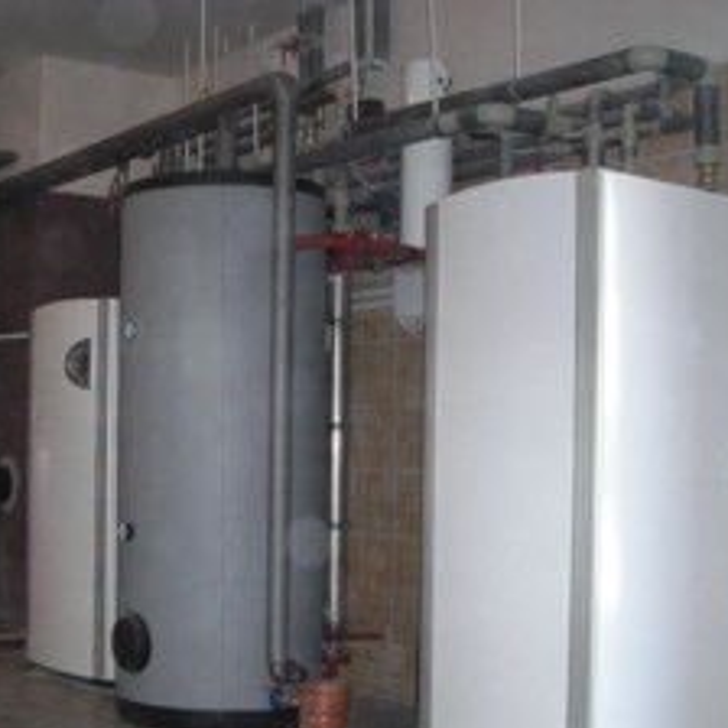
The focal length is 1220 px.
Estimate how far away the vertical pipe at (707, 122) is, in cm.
384.9
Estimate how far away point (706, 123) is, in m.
3.809
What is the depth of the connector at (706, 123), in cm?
384.9
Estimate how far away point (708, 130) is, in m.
3.809
